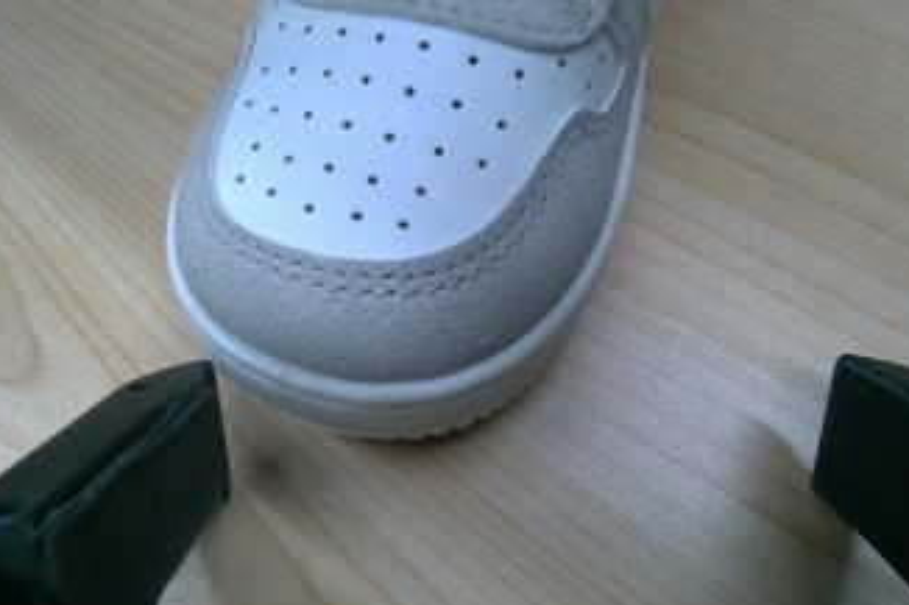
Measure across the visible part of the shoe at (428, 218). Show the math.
Real span ≈ 7.1 cm
Edge pixels: (171, 218), (620, 218)
Span in the image = 620 − 171 = 449 px
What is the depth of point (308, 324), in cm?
8.2
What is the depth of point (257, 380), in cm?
8.3
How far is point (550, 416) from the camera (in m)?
0.11
